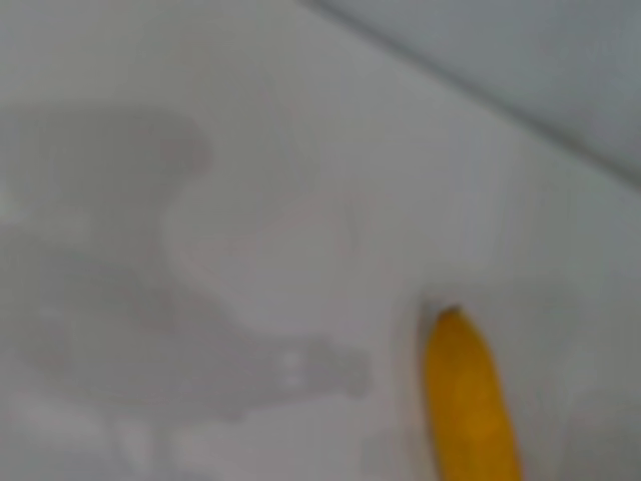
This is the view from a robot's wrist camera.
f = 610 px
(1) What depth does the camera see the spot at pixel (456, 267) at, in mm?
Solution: Approx. 387 mm.
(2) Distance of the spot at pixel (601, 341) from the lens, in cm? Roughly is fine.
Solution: Approx. 45 cm.
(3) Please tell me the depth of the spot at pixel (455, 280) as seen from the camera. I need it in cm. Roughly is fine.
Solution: Approx. 38 cm.
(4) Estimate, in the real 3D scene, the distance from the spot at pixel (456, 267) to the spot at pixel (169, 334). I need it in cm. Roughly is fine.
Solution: Approx. 19 cm.
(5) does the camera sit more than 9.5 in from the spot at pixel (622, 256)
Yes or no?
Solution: Yes.
